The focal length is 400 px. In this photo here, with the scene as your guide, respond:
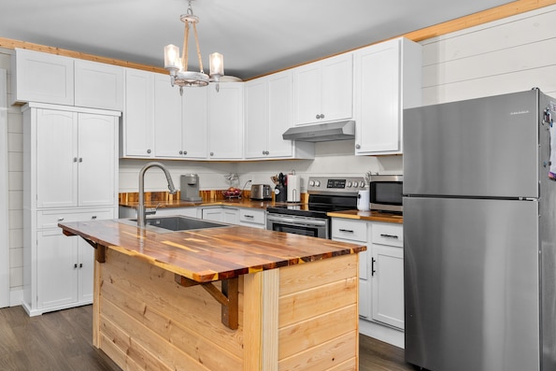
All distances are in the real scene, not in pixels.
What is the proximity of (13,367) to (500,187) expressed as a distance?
3.19m

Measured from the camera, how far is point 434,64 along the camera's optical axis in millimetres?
3415

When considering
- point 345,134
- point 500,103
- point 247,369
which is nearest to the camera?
point 247,369

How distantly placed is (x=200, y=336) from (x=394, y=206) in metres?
2.08

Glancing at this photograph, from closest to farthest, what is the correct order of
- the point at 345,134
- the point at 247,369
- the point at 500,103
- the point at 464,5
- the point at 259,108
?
1. the point at 247,369
2. the point at 500,103
3. the point at 464,5
4. the point at 345,134
5. the point at 259,108

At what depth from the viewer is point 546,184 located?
2197 millimetres

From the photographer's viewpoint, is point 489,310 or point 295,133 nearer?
point 489,310

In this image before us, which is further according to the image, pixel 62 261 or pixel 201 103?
pixel 201 103

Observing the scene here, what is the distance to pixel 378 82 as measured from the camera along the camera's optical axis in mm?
3407

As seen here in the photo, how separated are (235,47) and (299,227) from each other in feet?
6.04

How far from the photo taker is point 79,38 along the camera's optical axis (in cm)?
369

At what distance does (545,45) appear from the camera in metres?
2.83

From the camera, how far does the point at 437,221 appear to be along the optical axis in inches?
97.3

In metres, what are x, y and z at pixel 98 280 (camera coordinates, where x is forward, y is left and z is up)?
(2.93, 1.30, -0.69)

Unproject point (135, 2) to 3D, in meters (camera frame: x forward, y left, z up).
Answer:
(2.92, 1.03, 1.32)

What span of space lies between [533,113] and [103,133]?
3.55 meters

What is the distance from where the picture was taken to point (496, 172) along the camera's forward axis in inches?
87.6

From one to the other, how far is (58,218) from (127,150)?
3.04ft

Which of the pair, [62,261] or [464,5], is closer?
[464,5]

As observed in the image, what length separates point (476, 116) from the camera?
231 cm

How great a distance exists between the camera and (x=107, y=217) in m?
3.98

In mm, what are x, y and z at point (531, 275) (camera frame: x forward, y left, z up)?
(2116, -1322, -468)

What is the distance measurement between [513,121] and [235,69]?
10.7 ft
